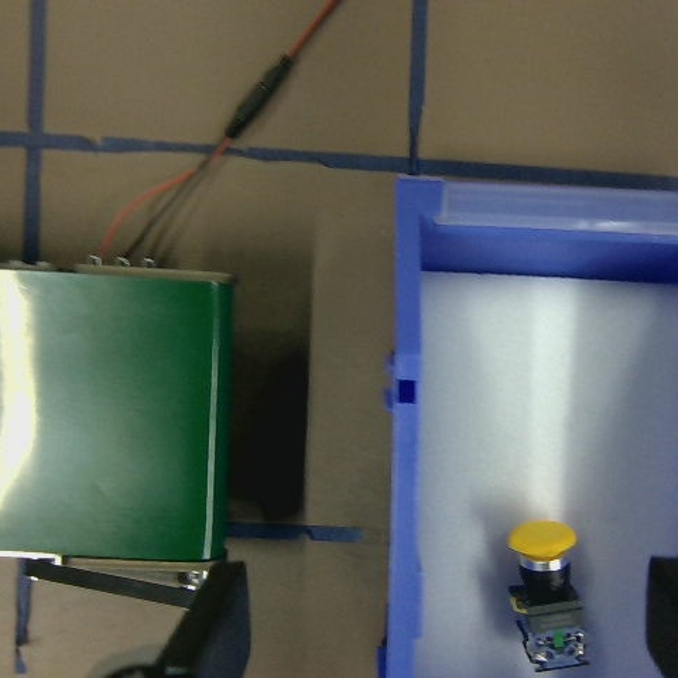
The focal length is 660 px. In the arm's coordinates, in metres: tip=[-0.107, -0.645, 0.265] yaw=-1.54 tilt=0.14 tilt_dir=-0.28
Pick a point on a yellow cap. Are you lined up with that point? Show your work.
Yellow cap: at (541, 540)
Spot straight below the gripper: (412, 477)
Error right in the image ≈ 0.079 m
Error up in the image ≈ -0.056 m
Image right, in the arm's axes = (cos(yaw), sin(yaw)) = (cos(-1.54), sin(-1.54)) = (0.031, -1.000)
Image up, in the arm's axes = (-sin(yaw), cos(yaw)) = (1.000, 0.031)
Move = error right × image right + error up × image up = 0.079 × (0.031, -1.000) + (-0.056) × (1.000, 0.031) = (-0.054, -0.081) m
New position = tip + move = (-0.107, -0.645) + (-0.054, -0.081) = (-0.161, -0.726) m
Length of the move = √((-0.054)² + (-0.081)²) = 0.097 m
Lined up (within 0.02 m)? 0.097 ≥ 0.02, so no
